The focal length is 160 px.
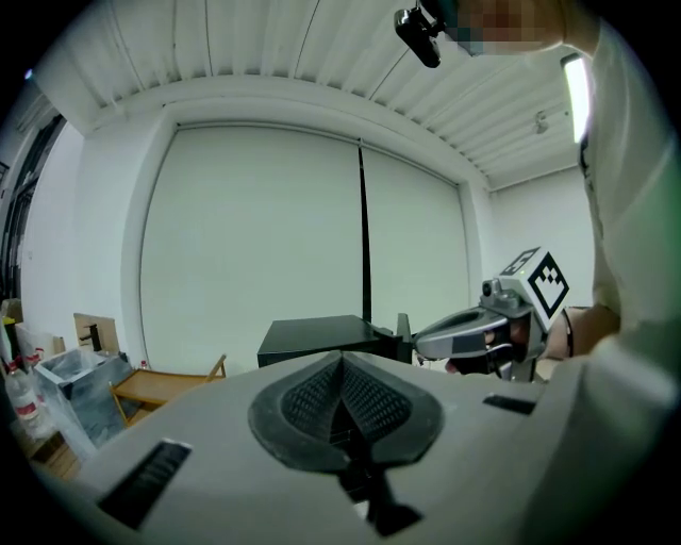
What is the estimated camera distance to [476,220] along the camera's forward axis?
195.1cm

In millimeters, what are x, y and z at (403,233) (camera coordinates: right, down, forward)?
(655, -406, 1586)

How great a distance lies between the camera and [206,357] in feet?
2.848

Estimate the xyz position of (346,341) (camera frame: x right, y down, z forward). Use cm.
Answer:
(1.7, 20.2, 45.3)

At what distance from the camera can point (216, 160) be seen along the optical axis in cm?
93.5

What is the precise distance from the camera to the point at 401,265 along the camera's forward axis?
60.98 inches

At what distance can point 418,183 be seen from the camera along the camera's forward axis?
1749 millimetres

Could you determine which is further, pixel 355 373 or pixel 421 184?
pixel 421 184

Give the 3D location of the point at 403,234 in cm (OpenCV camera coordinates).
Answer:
(65.4, -39.4, 158.5)

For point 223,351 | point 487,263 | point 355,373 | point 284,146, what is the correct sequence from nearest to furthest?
point 355,373, point 223,351, point 284,146, point 487,263

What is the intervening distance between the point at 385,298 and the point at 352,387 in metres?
1.444

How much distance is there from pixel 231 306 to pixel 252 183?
92.1 cm

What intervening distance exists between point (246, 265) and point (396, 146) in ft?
6.467

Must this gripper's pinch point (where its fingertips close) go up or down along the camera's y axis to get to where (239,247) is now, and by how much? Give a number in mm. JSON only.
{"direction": "up", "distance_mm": 230}

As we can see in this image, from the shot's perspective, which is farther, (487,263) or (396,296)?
(487,263)

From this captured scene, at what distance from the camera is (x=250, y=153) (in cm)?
104.3

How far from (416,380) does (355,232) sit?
137.7cm

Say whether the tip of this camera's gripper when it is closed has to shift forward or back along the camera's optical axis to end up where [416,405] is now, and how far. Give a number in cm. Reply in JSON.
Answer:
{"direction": "back", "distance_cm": 6.2}

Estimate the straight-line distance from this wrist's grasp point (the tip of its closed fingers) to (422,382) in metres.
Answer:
0.059

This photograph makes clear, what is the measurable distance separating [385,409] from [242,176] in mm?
1481

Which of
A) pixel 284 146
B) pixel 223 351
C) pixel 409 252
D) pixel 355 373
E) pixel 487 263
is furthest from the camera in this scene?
pixel 487 263

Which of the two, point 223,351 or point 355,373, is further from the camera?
point 223,351

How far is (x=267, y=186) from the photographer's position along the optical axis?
3.607 ft

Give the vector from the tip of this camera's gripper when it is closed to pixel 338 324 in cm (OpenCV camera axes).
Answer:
(-1.6, 16.1, 54.1)

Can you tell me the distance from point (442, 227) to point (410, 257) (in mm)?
789

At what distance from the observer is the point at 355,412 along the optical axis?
0.260 ft

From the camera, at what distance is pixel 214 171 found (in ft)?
3.065
